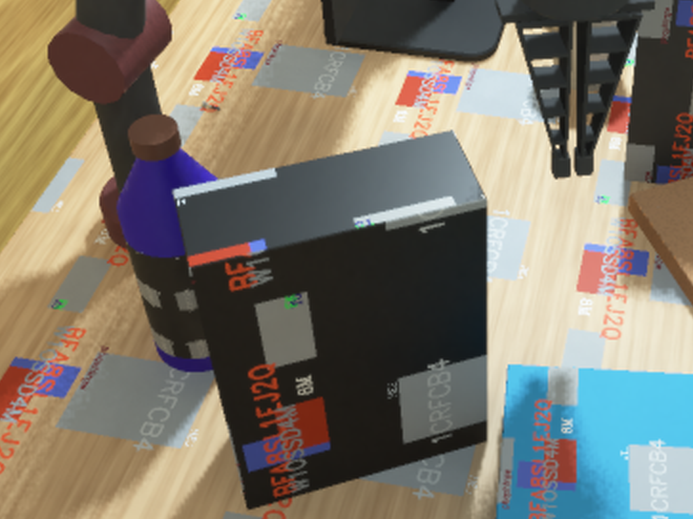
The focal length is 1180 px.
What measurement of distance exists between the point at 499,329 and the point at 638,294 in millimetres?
110

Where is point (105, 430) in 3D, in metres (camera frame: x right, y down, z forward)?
(-0.158, 0.113, 0.835)

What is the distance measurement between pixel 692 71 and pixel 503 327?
0.792ft

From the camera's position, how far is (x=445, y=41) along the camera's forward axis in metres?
1.099

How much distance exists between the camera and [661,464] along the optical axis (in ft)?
2.387

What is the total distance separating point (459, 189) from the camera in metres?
0.644

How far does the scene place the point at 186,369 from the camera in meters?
0.861

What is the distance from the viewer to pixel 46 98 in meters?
1.129

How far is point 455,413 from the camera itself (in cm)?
76.5

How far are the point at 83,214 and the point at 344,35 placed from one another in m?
0.301

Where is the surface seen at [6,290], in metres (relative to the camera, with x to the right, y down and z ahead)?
(-0.251, 0.022, 0.935)

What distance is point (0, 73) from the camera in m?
1.051

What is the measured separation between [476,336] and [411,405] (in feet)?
0.214

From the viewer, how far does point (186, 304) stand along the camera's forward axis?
811mm
